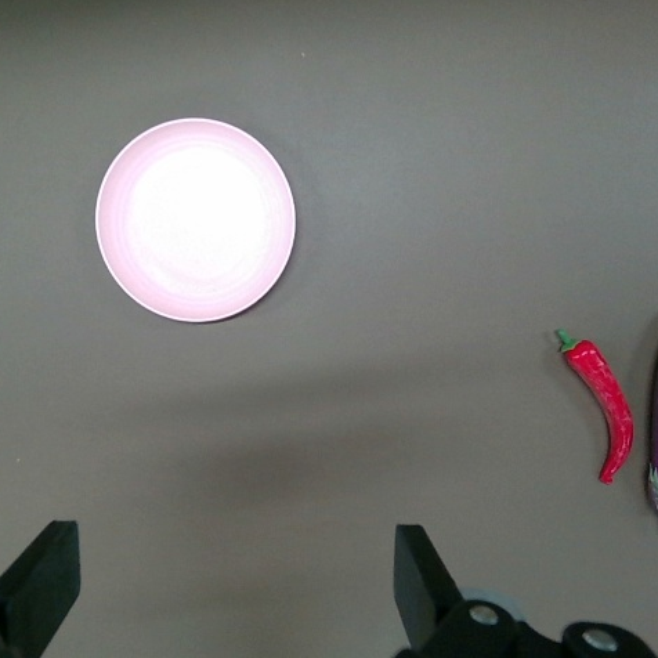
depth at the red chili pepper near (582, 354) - 53.4 cm
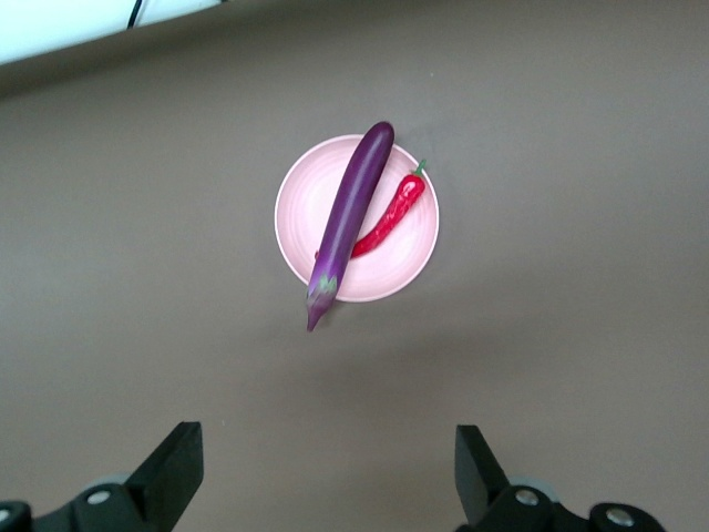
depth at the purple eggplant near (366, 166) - 47.9 cm
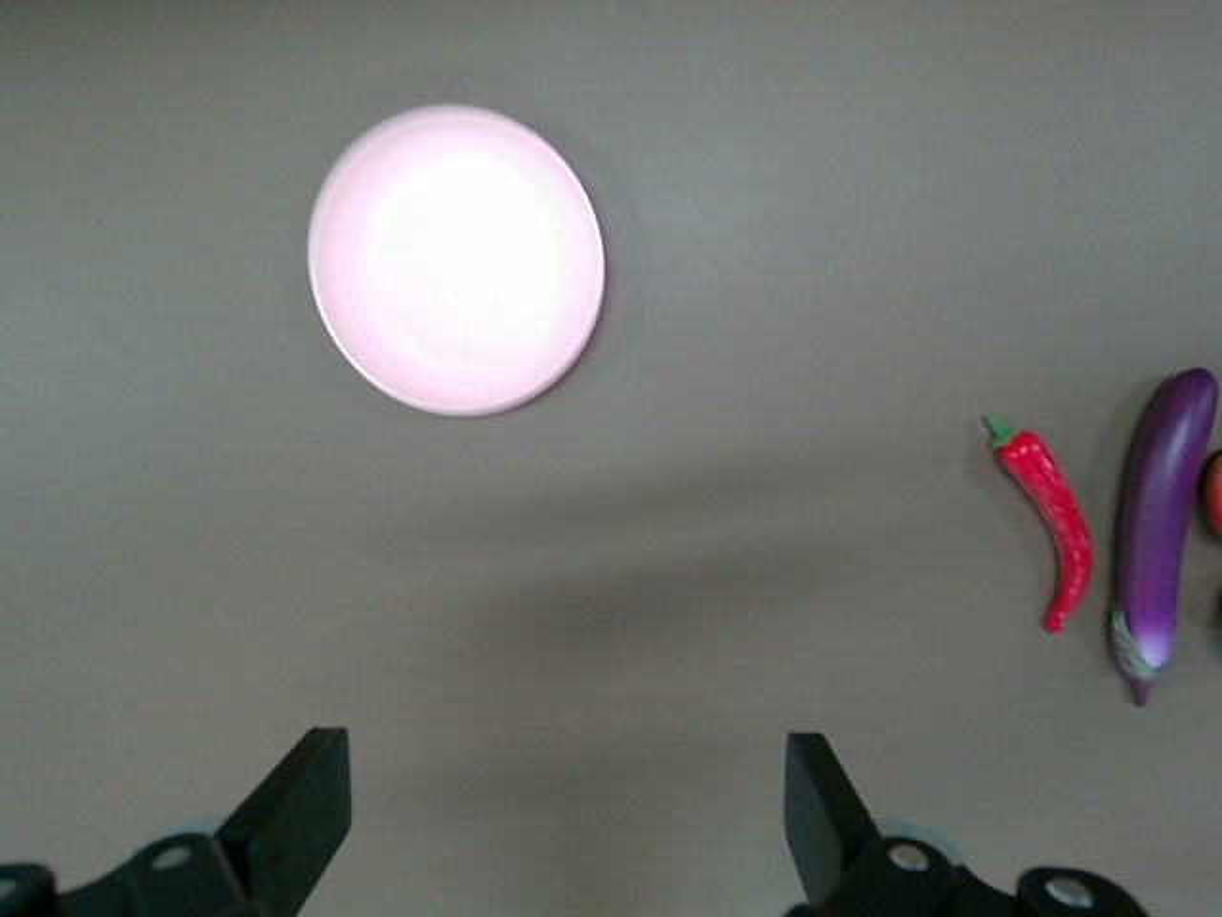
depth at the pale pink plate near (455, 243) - 50.8 cm
